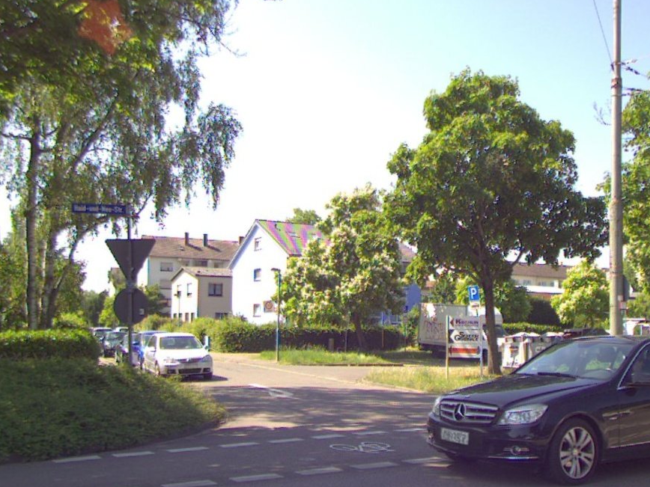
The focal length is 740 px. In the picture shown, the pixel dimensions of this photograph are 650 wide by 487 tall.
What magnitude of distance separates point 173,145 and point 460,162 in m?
8.78

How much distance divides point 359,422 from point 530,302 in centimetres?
4944

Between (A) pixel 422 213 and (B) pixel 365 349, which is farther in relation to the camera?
(B) pixel 365 349

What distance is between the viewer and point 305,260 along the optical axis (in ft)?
131

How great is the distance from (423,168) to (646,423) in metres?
15.3

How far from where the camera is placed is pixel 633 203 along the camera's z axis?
20075 millimetres

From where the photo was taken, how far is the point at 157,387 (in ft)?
38.6

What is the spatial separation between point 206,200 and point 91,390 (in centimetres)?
957

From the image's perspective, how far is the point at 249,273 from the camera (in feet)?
204

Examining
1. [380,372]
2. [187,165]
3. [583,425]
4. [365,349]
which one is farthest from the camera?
[365,349]

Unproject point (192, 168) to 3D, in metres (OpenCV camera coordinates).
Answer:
(-3.56, -1.91, 20.18)

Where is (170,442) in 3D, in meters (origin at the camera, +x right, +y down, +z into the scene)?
(-2.06, 2.55, 9.67)

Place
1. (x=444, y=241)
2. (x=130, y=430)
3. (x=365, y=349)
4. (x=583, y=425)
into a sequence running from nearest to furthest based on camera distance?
(x=583, y=425) < (x=130, y=430) < (x=444, y=241) < (x=365, y=349)

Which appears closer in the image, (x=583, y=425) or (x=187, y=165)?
(x=583, y=425)

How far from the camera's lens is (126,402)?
10.6 m

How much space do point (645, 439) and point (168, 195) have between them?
47.5ft

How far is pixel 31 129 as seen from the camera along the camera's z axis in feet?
57.2

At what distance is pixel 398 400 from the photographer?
15062 mm

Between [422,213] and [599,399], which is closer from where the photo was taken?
[599,399]

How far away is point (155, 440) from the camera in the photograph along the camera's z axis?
9.92 meters

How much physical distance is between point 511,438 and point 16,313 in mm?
17021

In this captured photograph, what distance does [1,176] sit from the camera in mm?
15134

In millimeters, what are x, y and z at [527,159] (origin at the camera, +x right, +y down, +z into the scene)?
(6256, -2459, 22997)
